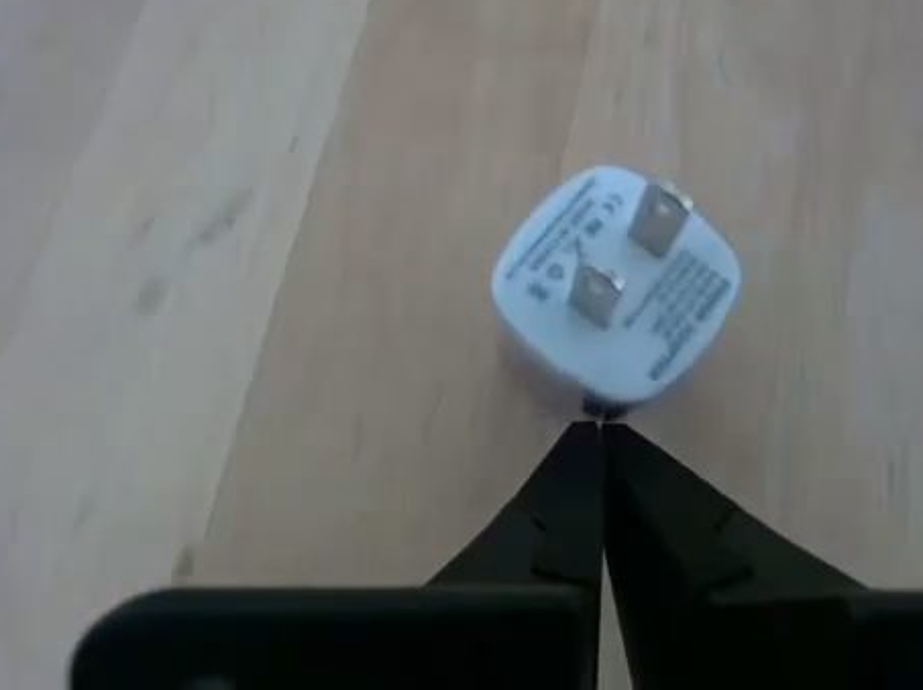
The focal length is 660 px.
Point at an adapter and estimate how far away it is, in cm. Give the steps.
Position in the image: (618, 275)
Edge pixels: (538, 206), (694, 362)
Size in pixels = sqrt((694 - 538)^2 + (362 - 206)^2) = 221 px
Physical size: about 3.0 cm
Depth = focal length * physical size / size in pixels = 660 * 3.0 / 221 = 9.0 cm
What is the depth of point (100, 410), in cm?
11.7
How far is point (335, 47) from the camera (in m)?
0.14
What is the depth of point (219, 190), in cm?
12.8
